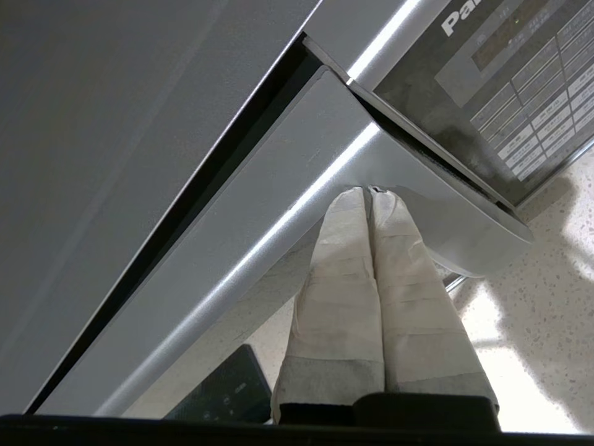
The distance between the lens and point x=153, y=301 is 6.6 in.
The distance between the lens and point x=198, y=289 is 6.2 in.
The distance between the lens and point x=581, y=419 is 11.2 in.
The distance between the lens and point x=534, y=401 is 12.0 in.
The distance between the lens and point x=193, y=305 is 6.3 in.
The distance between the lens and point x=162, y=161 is 5.9 in.
